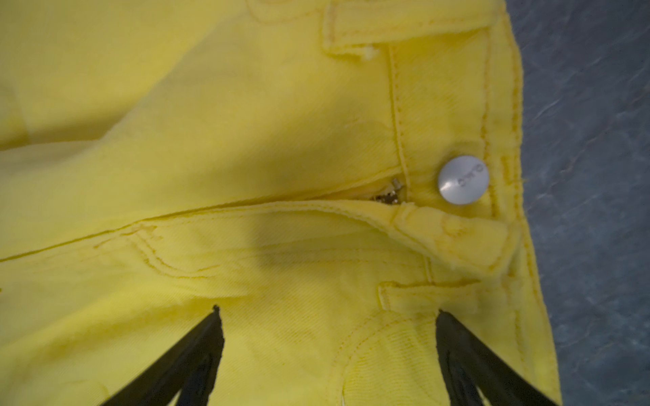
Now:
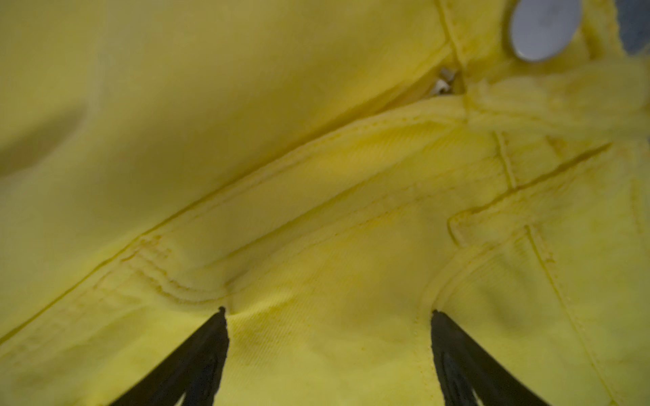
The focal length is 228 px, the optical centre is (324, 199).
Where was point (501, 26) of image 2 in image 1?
moved
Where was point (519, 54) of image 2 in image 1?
moved
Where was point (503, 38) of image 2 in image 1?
moved
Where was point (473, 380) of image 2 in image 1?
on the gripper
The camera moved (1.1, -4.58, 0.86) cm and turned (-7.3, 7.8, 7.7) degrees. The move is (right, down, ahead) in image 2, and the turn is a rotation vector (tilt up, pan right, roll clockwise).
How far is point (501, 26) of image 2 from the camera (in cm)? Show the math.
Same point in image 1: it moved, so can't triangulate
Depth by eye ≈ 7.3 cm
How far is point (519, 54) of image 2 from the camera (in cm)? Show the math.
Same point in image 1: it moved, so can't triangulate
Depth by eye ≈ 7.3 cm
